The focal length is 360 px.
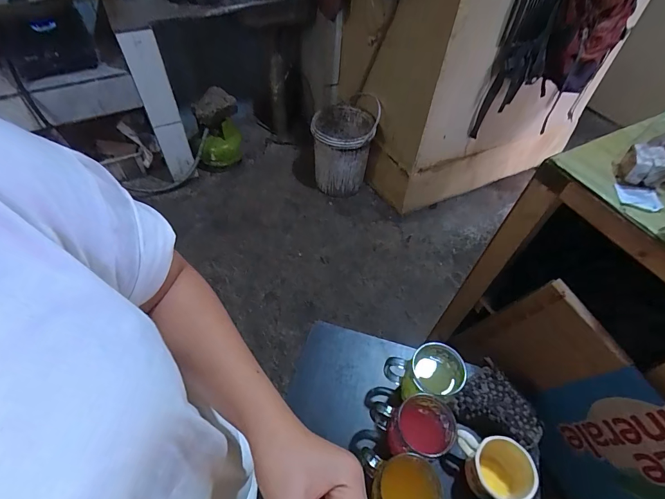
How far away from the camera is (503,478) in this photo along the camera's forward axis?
0.521 metres

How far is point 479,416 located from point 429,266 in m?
1.114

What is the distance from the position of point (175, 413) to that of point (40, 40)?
5.413ft

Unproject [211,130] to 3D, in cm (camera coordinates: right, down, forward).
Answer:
(-53.9, -53.0, 161.4)

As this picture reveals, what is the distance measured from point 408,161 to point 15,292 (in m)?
1.564

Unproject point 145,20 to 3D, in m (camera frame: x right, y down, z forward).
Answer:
(-0.669, -0.820, 1.288)

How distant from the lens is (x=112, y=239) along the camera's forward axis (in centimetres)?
25.9

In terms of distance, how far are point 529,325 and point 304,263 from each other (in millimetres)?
1083

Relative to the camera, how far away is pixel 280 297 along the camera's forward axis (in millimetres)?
1452

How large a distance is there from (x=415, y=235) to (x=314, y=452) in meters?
1.543

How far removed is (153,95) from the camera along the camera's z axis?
4.757 ft

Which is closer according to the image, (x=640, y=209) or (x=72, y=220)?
(x=72, y=220)

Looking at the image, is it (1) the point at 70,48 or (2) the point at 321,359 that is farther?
(1) the point at 70,48

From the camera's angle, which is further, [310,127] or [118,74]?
[310,127]

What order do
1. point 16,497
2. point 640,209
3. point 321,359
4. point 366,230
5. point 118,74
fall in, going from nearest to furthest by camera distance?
point 16,497, point 640,209, point 321,359, point 118,74, point 366,230

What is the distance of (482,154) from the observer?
185.6 cm

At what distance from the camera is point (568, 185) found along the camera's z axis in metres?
0.506

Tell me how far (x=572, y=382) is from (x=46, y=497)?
652 millimetres

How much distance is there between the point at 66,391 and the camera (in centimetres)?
18.8

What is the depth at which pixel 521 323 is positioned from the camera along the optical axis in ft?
1.982

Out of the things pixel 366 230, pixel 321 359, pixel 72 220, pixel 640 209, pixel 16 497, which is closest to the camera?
pixel 16 497

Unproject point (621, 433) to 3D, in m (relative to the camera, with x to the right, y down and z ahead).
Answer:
(0.409, 0.260, 0.515)

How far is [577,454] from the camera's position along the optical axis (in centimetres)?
58.4
